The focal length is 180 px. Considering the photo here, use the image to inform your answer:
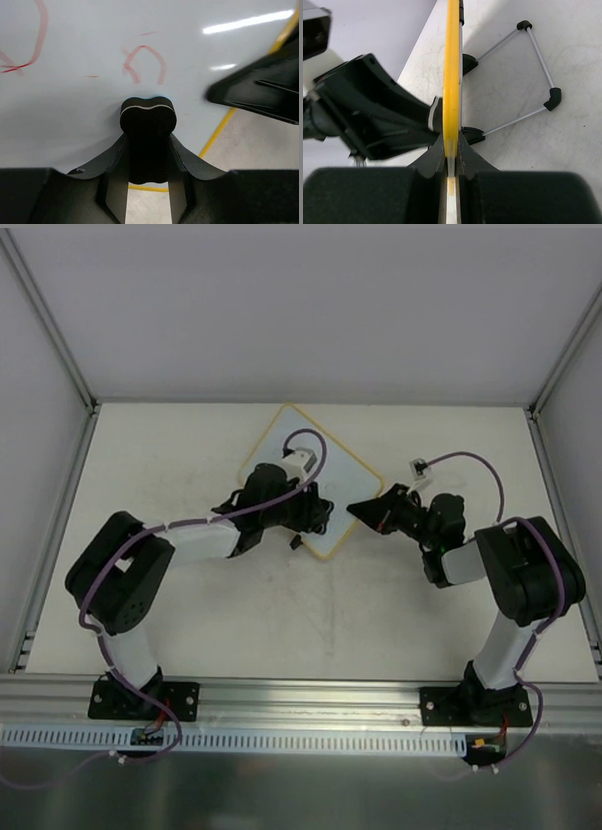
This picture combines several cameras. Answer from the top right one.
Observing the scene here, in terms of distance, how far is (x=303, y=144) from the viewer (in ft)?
2.267

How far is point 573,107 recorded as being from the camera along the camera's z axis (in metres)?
0.182

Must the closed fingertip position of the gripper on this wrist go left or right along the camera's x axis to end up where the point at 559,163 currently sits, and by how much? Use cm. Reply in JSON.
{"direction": "right", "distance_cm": 10.4}

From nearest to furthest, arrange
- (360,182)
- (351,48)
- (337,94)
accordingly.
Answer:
(360,182) < (337,94) < (351,48)

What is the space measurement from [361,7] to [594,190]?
0.790 metres

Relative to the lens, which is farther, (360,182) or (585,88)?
(585,88)

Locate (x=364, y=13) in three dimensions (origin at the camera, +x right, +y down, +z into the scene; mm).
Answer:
(-318, -360, 645)

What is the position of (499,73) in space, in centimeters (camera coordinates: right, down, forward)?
(7.2, -6.3, 28.4)

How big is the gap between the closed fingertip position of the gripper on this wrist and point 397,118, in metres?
0.067

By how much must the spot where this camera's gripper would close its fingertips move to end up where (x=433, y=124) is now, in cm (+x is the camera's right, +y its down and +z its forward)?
(-1.9, -0.7, 3.8)

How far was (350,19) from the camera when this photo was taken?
24.86 inches

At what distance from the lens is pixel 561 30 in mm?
224

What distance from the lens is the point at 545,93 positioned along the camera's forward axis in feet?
0.695

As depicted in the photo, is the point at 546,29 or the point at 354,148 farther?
the point at 546,29

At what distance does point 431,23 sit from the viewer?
650mm

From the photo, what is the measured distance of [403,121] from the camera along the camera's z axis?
0.608ft

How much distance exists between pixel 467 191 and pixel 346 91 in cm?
16.1

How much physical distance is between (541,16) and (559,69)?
10.0 cm

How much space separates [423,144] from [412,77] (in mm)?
438

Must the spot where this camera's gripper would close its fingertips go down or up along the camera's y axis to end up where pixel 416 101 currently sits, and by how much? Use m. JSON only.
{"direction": "up", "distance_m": 0.032}

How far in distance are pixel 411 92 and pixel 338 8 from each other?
0.393 meters

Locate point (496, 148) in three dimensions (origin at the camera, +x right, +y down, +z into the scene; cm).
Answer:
(5.7, 4.4, 23.9)

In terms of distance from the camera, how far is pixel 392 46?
0.722 metres

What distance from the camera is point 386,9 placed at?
67.4 cm

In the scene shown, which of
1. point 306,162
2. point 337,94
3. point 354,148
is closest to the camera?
point 337,94

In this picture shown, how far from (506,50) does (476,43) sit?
94 millimetres

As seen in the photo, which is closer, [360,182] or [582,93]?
[360,182]
